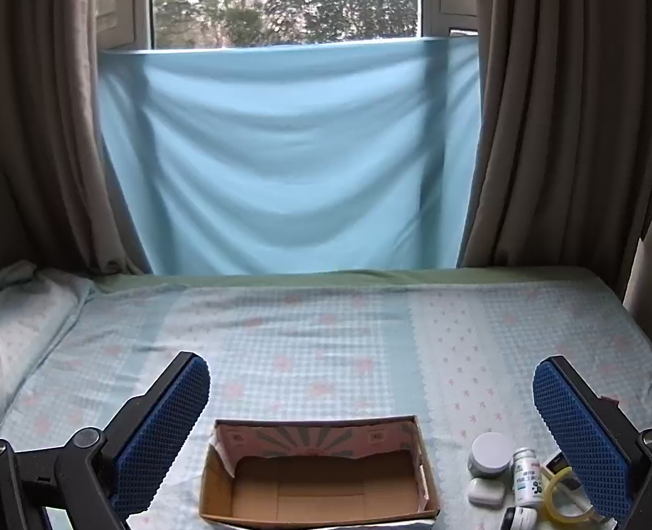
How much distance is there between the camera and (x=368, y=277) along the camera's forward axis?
3.316ft

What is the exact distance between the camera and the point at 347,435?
555 mm

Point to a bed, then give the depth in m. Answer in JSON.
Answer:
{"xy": [348, 328], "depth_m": 0.861}

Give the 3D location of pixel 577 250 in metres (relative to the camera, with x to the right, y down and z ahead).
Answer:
(0.771, -0.039, 1.010)

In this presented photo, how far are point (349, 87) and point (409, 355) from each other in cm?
73.4

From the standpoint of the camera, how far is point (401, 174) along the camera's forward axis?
112.8cm

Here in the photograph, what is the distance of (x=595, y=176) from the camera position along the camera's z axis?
0.887m

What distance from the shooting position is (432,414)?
64.5cm

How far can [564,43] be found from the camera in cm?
70.3

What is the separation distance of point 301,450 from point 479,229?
75.2 cm

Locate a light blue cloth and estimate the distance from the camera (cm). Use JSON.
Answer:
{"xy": [286, 159], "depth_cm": 112.2}

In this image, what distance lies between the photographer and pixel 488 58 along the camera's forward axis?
79.0 centimetres

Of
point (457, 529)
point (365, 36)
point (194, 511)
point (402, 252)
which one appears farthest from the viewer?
point (402, 252)

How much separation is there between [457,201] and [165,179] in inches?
37.25

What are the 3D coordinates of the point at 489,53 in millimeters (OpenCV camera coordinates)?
(389, -522, 781)

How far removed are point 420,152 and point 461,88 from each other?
9.02 inches

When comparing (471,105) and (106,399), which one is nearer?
(106,399)

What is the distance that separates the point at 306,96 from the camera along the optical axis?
1026mm

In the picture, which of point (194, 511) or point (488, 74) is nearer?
point (194, 511)
